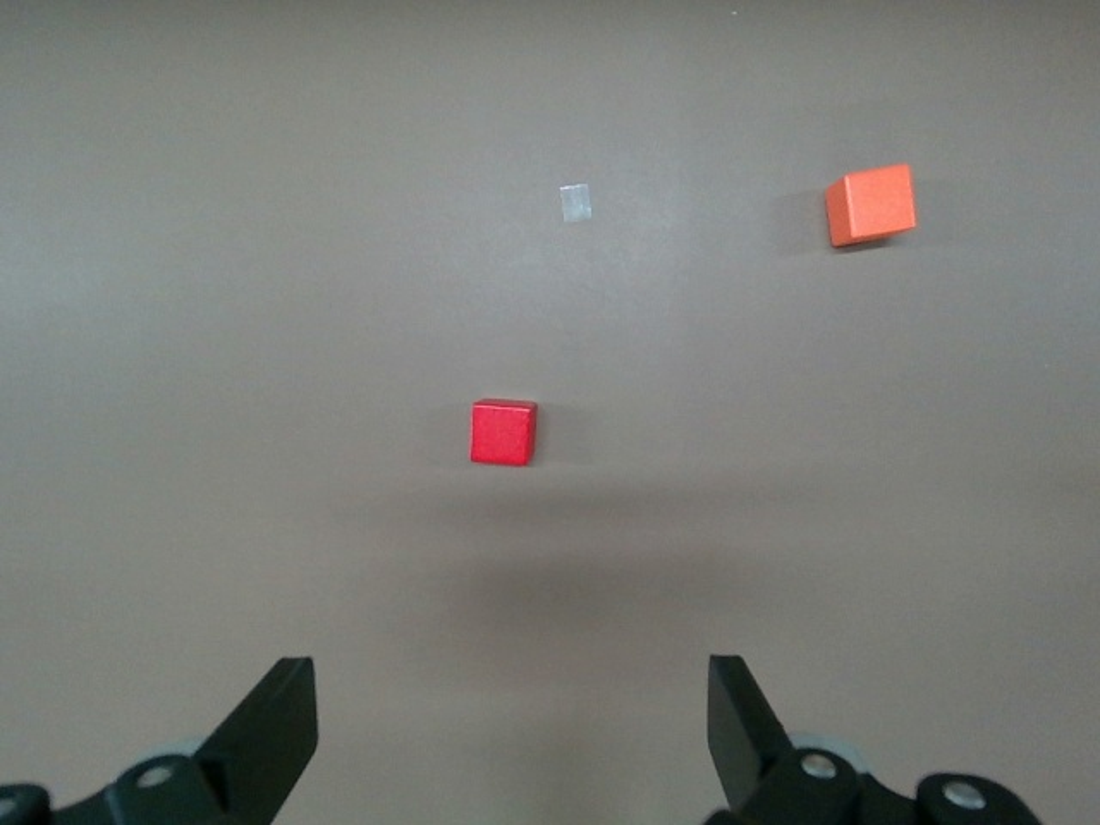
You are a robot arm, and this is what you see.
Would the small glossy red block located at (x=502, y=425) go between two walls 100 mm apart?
Yep
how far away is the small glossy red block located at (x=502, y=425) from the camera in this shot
547 mm
